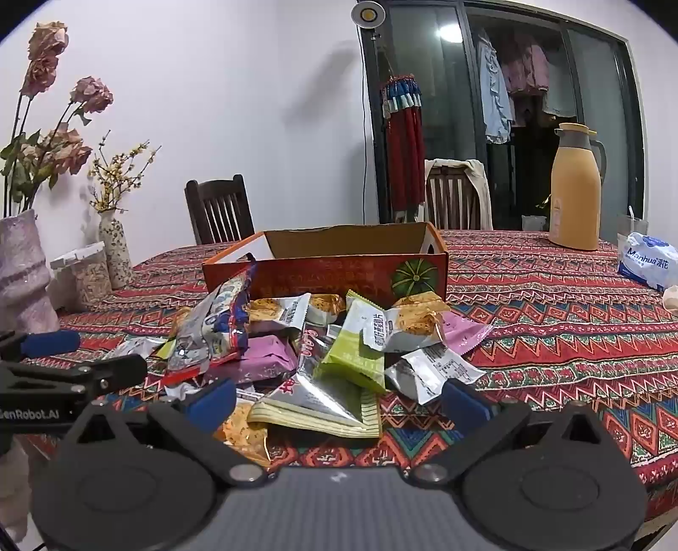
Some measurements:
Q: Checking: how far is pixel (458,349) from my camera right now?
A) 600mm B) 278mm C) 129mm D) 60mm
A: B) 278mm
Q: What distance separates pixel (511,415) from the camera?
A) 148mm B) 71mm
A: B) 71mm
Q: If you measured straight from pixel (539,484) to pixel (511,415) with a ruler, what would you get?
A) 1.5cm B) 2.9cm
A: B) 2.9cm
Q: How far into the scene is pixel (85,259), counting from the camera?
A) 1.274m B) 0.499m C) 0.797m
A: B) 0.499m
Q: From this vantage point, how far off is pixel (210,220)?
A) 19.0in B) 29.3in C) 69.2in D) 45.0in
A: D) 45.0in
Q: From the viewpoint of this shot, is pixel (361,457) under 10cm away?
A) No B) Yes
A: A) No
